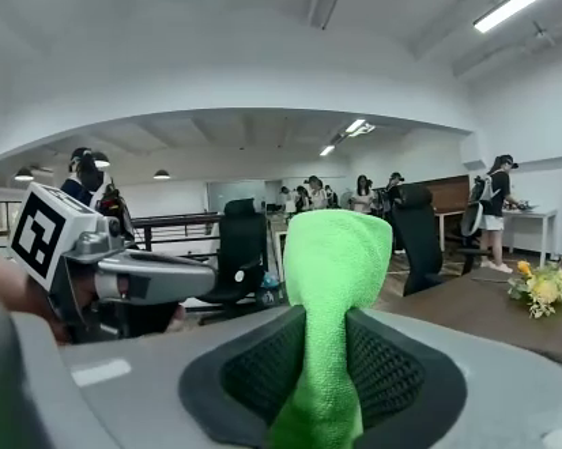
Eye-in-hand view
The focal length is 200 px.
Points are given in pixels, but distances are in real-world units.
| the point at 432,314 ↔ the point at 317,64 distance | 262 cm |
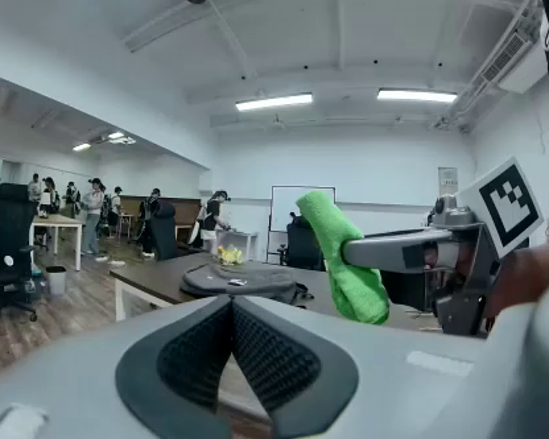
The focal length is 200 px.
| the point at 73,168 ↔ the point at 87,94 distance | 408 cm |
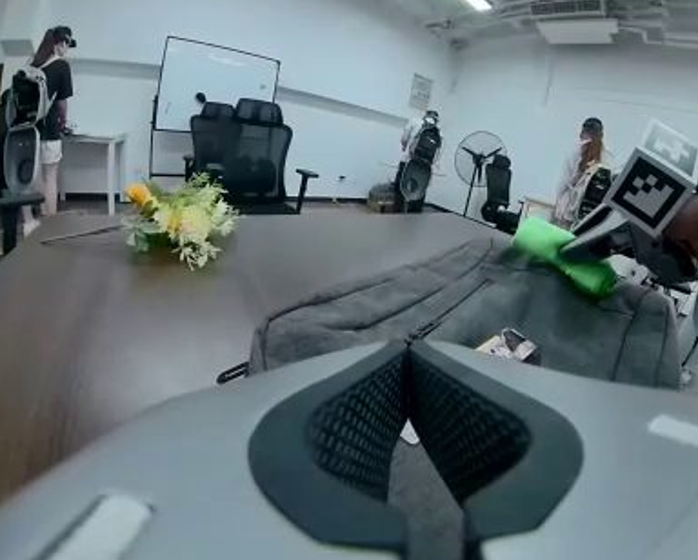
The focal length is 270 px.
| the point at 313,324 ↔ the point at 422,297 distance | 14 cm |
